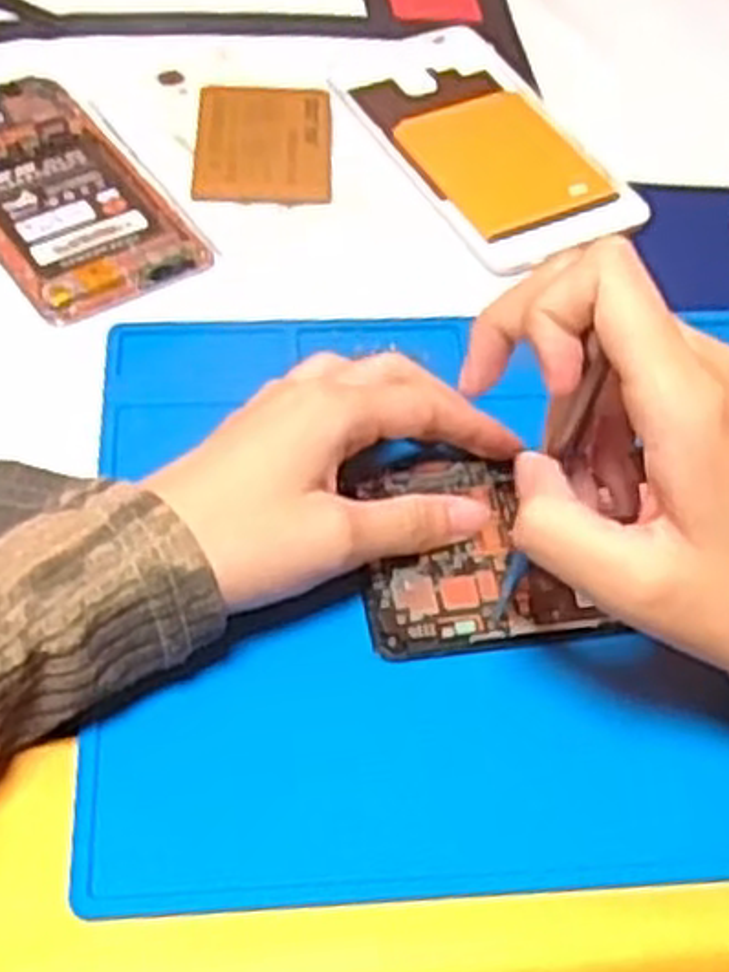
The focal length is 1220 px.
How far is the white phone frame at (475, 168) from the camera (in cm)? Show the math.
Endpoints: (398, 43), (574, 247)
Physical span ≈ 11.6 cm
Span in pixels = √((574 − 398)² + (247 − 43)²) = 269 px
Depth = focal length × physical span / span in pixels = 1220 × 11.6 / 269 = 52.6 cm
